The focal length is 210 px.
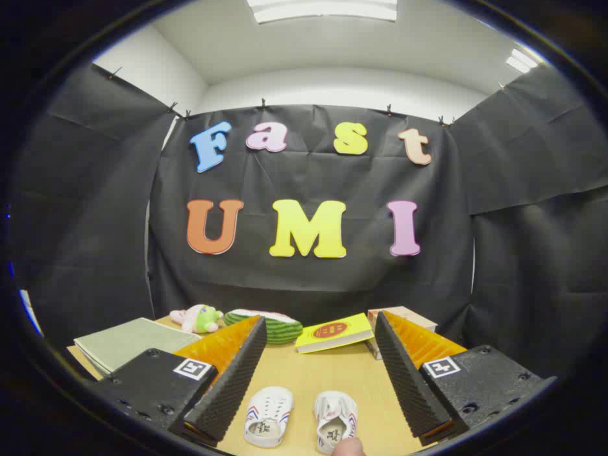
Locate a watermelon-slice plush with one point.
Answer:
(268, 325)

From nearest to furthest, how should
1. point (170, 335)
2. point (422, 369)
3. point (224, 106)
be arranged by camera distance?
point (422, 369)
point (170, 335)
point (224, 106)

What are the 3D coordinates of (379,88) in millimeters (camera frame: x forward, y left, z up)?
(1114, -495, 1137)

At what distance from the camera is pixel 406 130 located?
99.9cm

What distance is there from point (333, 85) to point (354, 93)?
6.48 inches

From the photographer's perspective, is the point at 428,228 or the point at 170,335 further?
the point at 428,228

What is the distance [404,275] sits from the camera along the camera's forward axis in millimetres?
917

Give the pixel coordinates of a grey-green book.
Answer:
[130,342]

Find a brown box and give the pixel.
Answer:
(414, 318)

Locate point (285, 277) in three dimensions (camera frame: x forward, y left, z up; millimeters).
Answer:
(939, 85, -255)

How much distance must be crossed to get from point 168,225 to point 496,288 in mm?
1749

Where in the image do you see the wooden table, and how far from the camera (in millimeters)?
(318, 377), 418 millimeters

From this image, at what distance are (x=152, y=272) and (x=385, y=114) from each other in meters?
1.716

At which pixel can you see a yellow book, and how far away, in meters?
[335, 332], 0.631 meters

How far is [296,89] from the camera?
3.759 feet

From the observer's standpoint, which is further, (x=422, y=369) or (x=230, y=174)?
(x=230, y=174)

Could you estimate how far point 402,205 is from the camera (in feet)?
3.130

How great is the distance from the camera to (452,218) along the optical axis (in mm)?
923

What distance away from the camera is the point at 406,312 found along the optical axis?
2.276ft

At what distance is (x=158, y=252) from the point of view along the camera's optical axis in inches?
39.02

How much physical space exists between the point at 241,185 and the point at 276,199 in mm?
206

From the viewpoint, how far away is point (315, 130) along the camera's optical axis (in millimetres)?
1019
